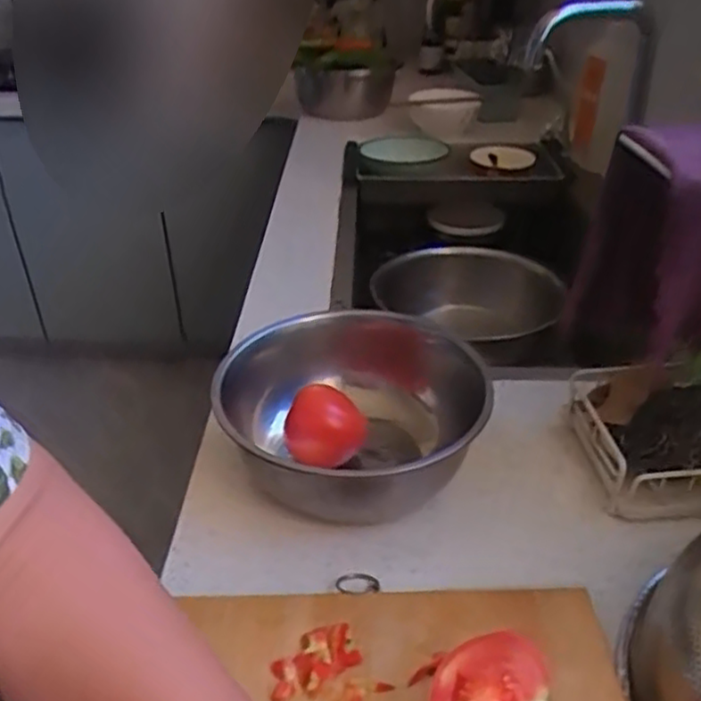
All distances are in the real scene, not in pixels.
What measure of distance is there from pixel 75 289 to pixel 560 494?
1.819m

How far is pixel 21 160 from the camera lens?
202.1 centimetres

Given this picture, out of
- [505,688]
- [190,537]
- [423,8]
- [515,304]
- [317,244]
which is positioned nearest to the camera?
[505,688]

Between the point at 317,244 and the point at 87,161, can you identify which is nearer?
the point at 317,244

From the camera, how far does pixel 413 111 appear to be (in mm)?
1374

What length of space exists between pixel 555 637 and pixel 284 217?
104.3cm

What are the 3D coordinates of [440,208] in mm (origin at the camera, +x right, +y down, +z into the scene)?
(151, -239, 1203)

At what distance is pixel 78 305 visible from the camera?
2.115 metres

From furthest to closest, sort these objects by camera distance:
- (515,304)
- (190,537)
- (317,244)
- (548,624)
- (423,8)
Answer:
(423,8) → (317,244) → (515,304) → (190,537) → (548,624)

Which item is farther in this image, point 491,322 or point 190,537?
point 491,322

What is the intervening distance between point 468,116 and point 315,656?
1.187 m

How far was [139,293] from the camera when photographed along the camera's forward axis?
6.785 feet

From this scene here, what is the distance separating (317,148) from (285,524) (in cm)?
99.3

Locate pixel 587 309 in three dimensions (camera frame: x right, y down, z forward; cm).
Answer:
(19.7, -3.4, 59.5)

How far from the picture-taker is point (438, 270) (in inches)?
44.88

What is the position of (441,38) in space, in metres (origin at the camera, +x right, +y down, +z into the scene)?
(0.233, -0.803, 1.844)

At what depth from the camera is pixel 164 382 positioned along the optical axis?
2.062 metres

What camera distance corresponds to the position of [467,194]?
118.6 cm

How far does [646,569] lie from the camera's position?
511mm

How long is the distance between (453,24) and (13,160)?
1.258m

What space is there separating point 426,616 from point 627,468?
202mm

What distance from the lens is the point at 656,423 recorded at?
0.550 meters
